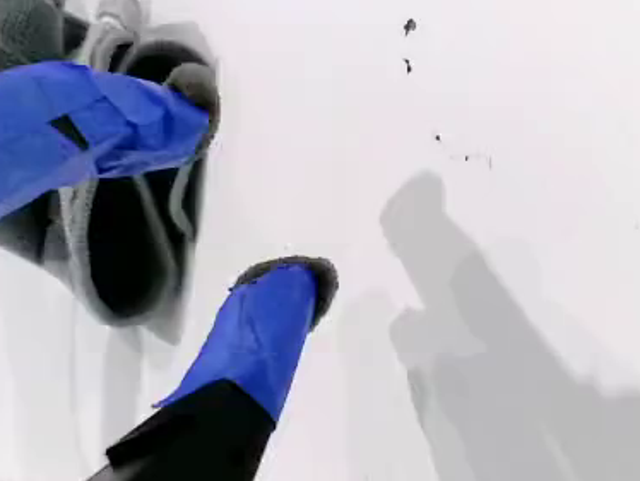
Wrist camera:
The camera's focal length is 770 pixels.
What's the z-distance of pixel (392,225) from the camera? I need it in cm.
approx. 15.5 centimeters
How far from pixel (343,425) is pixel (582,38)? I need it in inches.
approx. 3.6 inches
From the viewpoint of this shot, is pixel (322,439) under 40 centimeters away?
yes
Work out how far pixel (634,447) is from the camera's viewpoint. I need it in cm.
approx. 10.8 centimeters
